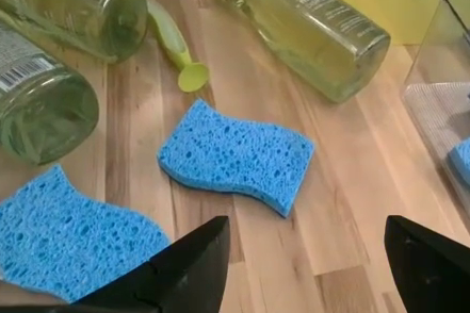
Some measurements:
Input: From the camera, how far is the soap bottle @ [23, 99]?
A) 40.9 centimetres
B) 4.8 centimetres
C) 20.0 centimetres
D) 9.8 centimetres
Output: C
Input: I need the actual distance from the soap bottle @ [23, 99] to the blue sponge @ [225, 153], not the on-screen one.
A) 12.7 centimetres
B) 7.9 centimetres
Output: A
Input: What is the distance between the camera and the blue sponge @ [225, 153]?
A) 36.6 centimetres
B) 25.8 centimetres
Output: B
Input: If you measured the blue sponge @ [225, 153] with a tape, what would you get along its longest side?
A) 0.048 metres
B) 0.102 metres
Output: B
